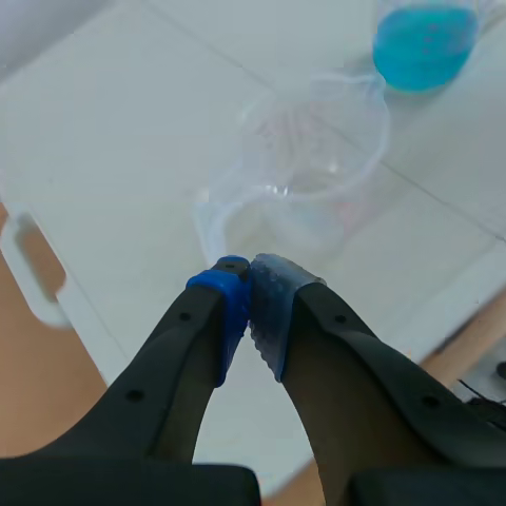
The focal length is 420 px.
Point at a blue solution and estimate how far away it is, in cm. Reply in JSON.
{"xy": [423, 44], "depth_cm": 31.1}
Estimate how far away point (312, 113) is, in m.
0.36
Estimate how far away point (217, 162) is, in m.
0.37
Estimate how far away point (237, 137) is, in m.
0.37
